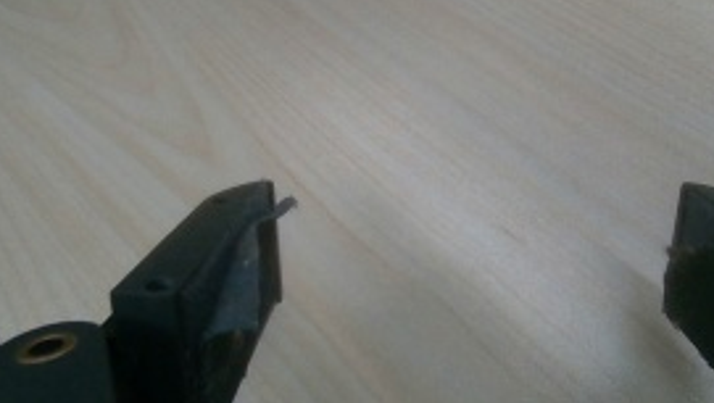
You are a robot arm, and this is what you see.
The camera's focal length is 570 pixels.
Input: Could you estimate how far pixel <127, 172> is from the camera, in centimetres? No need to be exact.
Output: Looks like 16 centimetres.
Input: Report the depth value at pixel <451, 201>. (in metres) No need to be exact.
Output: 0.13 metres from the camera.
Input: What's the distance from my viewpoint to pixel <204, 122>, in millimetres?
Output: I'd say 160 millimetres.
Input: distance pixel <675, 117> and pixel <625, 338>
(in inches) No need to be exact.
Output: About 2 inches.
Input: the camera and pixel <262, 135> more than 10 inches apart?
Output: No
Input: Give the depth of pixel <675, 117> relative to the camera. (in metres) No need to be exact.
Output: Somewhere near 0.13 metres.
